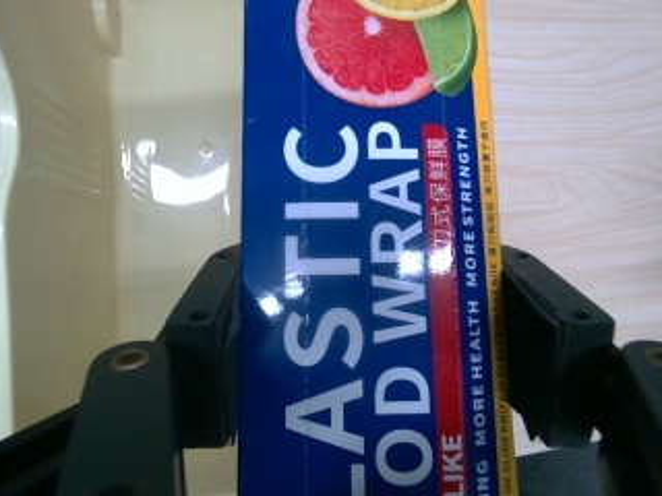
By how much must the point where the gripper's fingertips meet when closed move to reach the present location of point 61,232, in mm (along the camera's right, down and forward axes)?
(-156, -16, 129)

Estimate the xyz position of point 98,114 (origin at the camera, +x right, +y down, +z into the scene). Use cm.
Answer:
(-16.4, -9.4, 31.2)

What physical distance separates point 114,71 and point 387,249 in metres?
0.33

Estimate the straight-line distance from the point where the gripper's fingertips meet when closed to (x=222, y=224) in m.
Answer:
0.26

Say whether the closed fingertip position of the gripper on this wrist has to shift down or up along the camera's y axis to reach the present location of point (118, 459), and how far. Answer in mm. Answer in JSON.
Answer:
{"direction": "down", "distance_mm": 16}

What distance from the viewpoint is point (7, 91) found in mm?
197

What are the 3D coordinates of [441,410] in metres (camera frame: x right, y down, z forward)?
(0.021, 0.030, 0.084)

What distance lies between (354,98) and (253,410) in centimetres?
6.4

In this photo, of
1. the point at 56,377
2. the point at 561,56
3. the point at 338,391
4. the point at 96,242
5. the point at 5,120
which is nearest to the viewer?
the point at 338,391

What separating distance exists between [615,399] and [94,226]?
30.4cm

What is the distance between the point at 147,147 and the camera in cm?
34.3

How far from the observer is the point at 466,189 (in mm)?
91

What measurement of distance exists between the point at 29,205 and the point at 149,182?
5.40 inches

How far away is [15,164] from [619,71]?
504 millimetres

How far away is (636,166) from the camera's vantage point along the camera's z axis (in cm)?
44.4

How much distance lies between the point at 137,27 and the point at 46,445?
0.36m

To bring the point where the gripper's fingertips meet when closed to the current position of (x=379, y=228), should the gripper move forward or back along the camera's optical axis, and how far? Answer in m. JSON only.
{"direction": "back", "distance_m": 0.026}

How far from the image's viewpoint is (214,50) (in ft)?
1.16

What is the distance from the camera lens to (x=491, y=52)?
1.332ft

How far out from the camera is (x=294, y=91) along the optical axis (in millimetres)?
90

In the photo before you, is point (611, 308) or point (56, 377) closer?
point (56, 377)

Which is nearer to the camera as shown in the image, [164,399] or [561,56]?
[164,399]

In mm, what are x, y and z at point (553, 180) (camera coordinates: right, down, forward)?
(208, -63, 422)

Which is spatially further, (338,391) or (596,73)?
(596,73)

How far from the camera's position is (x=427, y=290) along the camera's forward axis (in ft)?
0.28

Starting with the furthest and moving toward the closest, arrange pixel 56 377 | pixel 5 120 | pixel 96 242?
pixel 96 242
pixel 56 377
pixel 5 120

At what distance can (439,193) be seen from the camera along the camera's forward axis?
0.09 metres
